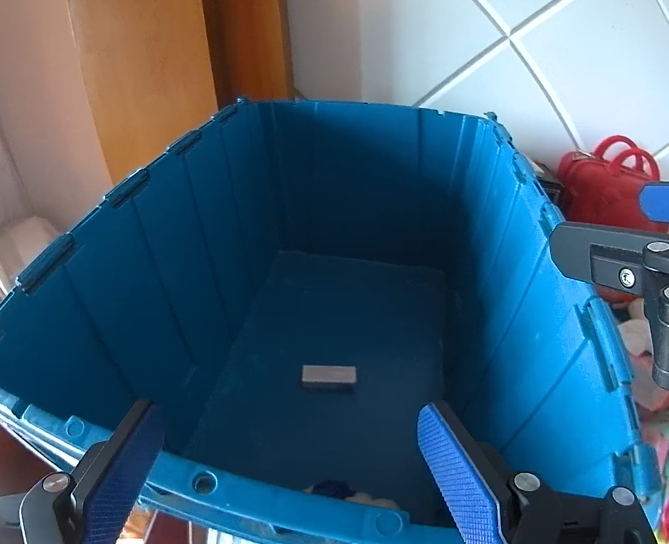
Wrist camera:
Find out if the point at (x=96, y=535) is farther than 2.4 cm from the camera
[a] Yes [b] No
[a]
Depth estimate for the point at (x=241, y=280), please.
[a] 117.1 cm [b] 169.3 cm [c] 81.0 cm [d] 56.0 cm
[d]
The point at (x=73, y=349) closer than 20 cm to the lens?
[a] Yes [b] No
[b]
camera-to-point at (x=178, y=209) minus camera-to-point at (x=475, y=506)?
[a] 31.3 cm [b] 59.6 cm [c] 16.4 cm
[a]
